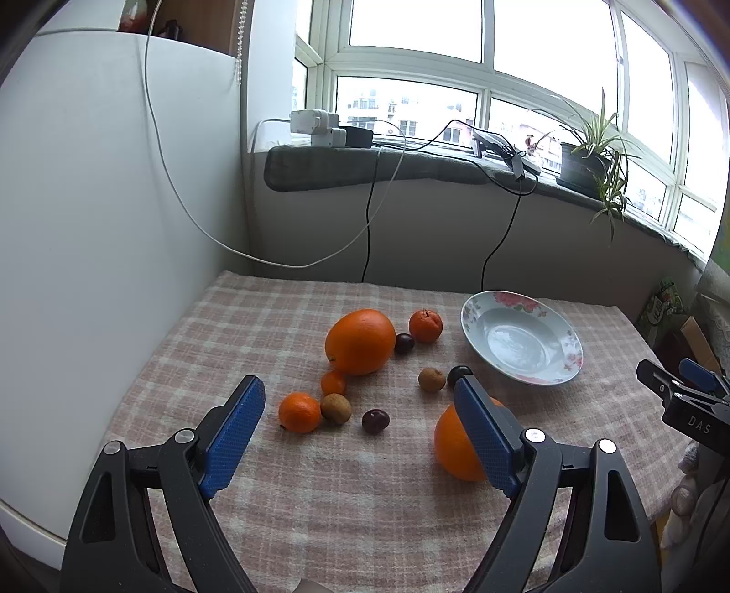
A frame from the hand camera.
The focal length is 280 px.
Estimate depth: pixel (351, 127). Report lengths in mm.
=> 461
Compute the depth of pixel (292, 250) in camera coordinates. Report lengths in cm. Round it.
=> 56
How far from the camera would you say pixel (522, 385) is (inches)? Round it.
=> 11
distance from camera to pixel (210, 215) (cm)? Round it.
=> 40
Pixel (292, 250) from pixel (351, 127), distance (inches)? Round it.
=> 11
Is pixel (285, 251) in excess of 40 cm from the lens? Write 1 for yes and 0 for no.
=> 1
